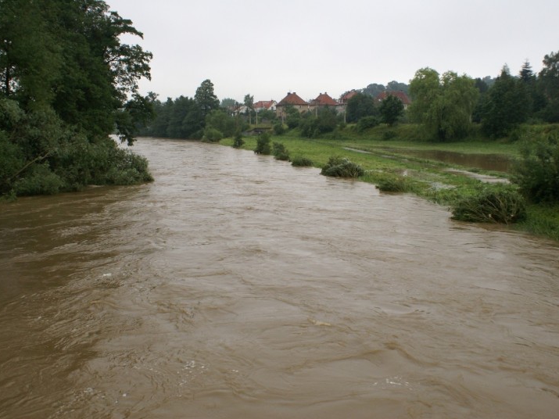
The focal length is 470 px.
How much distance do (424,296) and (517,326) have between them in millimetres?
1656

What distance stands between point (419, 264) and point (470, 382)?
520cm

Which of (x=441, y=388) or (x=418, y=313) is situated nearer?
(x=441, y=388)

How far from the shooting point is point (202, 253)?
37.1 feet

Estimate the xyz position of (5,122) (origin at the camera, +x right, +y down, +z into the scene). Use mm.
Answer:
(-10957, -3480, 18675)

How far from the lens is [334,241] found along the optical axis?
12811 mm

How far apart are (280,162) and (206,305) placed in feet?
113

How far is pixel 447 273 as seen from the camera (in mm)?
9994

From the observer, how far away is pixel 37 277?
30.8 feet

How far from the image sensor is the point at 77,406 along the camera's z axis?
502 cm

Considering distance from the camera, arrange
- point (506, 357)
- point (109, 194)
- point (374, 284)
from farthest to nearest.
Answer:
point (109, 194) → point (374, 284) → point (506, 357)

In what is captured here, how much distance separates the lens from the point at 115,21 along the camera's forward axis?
31.3 meters

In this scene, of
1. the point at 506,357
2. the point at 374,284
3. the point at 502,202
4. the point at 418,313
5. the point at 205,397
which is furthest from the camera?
the point at 502,202

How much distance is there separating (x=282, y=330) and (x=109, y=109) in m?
26.0

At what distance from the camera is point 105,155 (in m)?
23.6

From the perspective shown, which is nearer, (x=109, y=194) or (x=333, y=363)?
(x=333, y=363)

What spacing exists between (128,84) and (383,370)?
1257 inches

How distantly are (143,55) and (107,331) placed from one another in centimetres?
2961

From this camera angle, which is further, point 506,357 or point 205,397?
point 506,357

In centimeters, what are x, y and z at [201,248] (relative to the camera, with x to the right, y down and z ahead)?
(-198, 98, 1183)

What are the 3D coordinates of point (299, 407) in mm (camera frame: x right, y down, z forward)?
(223, 2168, 5096)

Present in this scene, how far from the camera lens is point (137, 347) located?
641 centimetres

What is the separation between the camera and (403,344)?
6.61m
